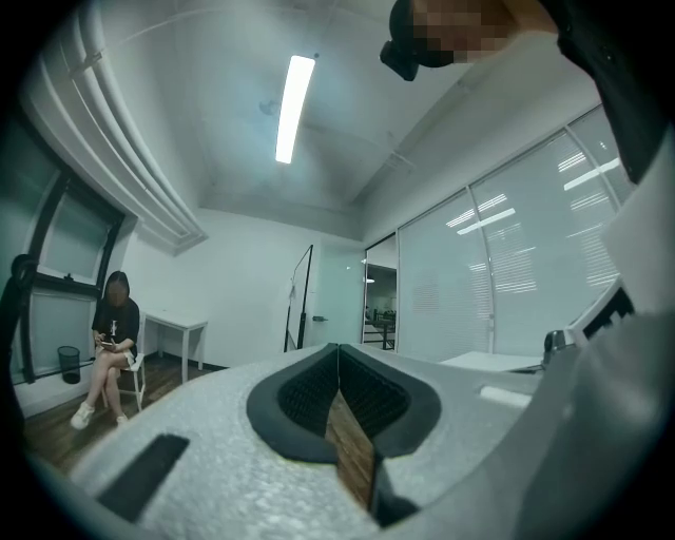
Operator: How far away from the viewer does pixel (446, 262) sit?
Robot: about 149.9 centimeters
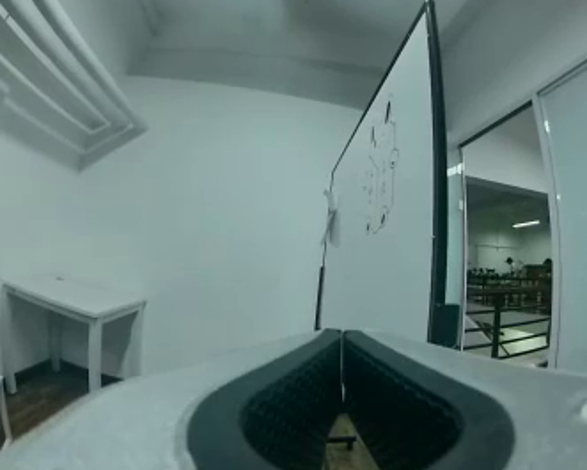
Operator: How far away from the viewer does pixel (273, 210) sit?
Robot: about 211.2 centimeters
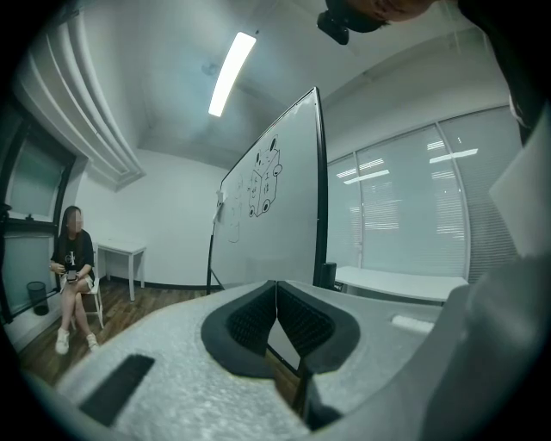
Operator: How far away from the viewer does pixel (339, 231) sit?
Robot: about 171.1 centimeters
